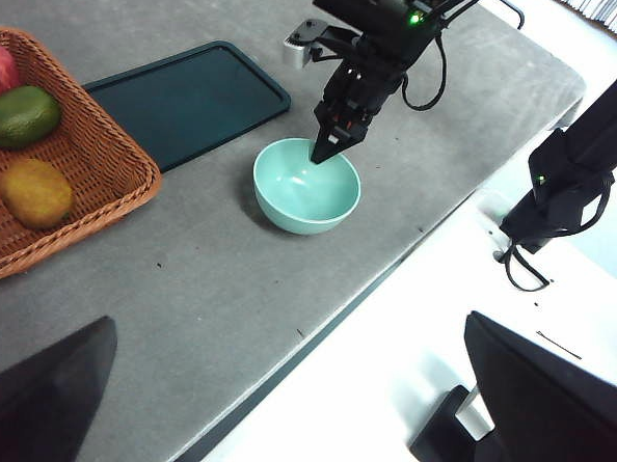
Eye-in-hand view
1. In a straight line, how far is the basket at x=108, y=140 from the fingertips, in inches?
16.6 inches, roughly.
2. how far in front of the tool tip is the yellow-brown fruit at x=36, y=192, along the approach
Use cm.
Still 30.6 centimetres.
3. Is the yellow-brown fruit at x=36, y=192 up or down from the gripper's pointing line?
The gripper should go down.
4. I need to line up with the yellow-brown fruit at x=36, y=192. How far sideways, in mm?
234 millimetres left, roughly.
